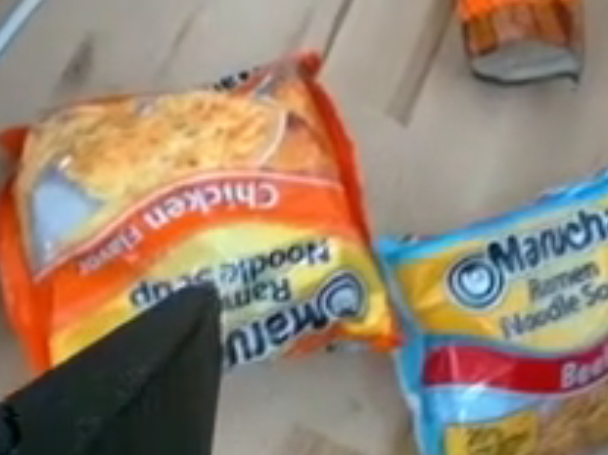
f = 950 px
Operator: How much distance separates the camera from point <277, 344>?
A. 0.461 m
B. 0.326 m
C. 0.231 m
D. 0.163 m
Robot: B.
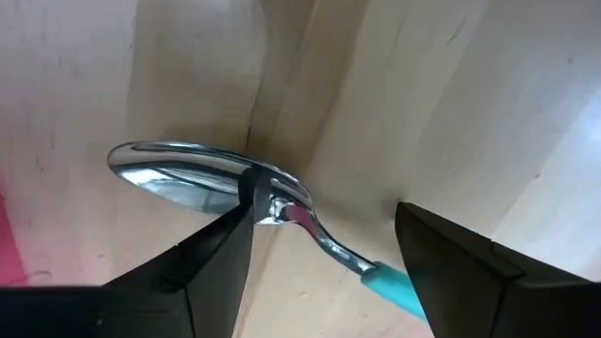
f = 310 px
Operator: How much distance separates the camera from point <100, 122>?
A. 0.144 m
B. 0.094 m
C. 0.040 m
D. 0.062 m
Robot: B.
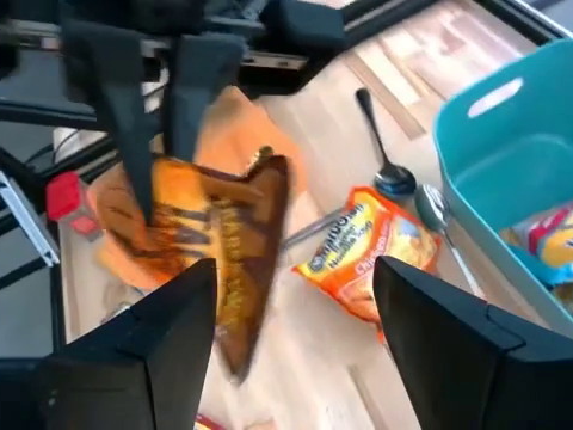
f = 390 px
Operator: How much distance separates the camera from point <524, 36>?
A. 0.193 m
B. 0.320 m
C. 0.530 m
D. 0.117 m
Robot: C.
